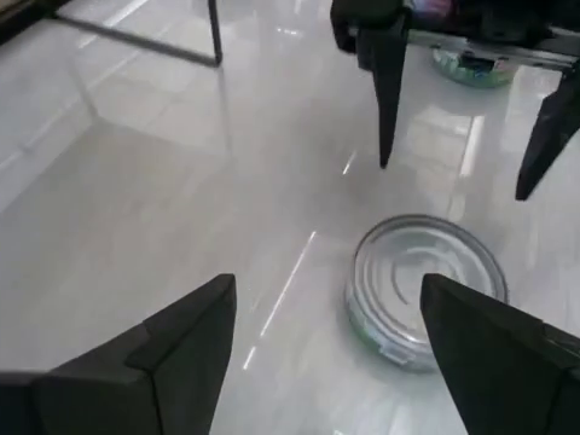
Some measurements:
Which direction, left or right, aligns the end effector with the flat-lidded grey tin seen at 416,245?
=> right
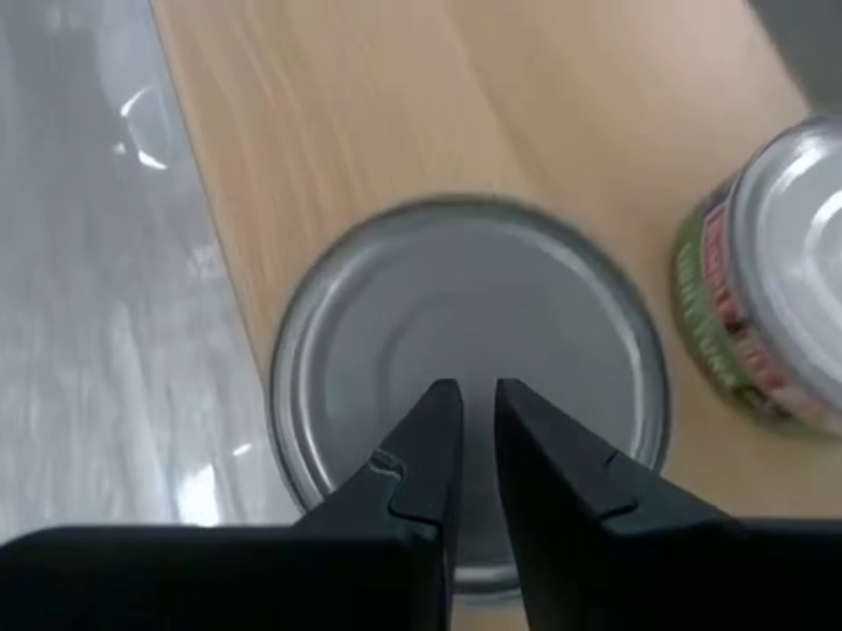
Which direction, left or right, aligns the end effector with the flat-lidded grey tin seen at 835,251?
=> right
